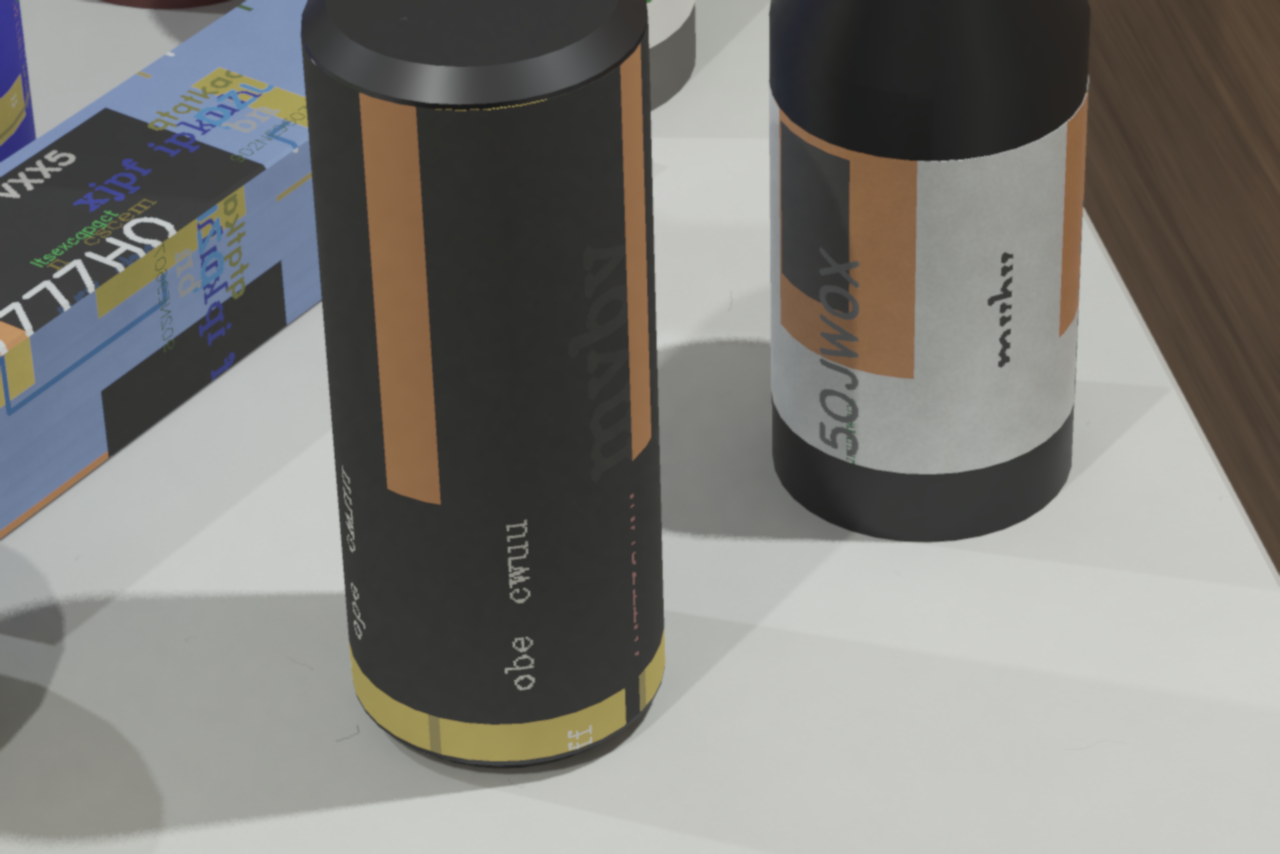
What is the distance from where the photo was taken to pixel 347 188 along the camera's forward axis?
65.0cm

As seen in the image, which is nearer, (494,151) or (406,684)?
(494,151)

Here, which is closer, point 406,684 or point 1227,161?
point 406,684

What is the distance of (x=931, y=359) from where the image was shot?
0.736 metres

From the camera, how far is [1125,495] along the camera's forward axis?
0.768 m

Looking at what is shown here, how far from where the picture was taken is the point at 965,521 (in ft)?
2.482

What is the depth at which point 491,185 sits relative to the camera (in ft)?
2.100

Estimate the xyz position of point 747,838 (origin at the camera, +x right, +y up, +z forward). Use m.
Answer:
(0.017, -0.067, 0.694)

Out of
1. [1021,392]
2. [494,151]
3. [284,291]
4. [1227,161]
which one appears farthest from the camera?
[1227,161]

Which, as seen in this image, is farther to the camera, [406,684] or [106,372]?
[106,372]

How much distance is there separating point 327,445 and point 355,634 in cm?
8.5

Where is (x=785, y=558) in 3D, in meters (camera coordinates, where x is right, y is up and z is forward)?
(0.026, -0.023, 0.755)

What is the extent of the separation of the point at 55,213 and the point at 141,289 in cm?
2.3

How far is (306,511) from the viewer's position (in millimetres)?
770

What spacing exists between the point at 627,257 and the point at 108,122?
18.1 cm

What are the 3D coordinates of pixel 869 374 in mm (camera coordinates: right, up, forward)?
(40, 9, 740)

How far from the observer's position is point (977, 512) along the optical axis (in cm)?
75.6

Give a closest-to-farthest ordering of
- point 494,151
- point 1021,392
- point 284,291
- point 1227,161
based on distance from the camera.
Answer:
1. point 494,151
2. point 1021,392
3. point 284,291
4. point 1227,161

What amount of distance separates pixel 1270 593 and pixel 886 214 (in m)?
0.097

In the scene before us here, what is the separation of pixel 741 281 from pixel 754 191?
0.108 feet

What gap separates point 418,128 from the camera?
63.5 cm

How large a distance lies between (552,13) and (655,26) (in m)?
0.228

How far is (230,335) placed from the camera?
2.638 feet
